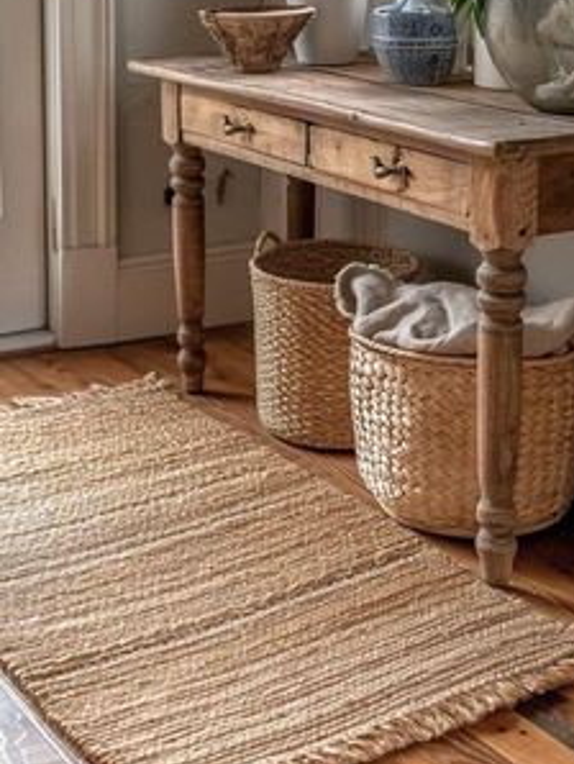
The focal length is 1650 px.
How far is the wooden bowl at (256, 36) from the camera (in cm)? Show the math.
Edges: (198, 15), (314, 12)
Actual size ≈ 22.9 cm
Size in the image = √((314 − 198)² + (15 − 12)²) = 116 px
Depth = focal length × actual size ÷ size in the image = 1650 × 22.9 ÷ 116 = 325.7 cm
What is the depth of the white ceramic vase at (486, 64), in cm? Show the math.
Edges: (473, 28), (505, 90)
Actual size ≈ 12.6 cm
Size in the image = √((505 − 473)² + (90 − 28)²) = 70 px
Depth = focal length × actual size ÷ size in the image = 1650 × 12.6 ÷ 70 = 297.0 cm
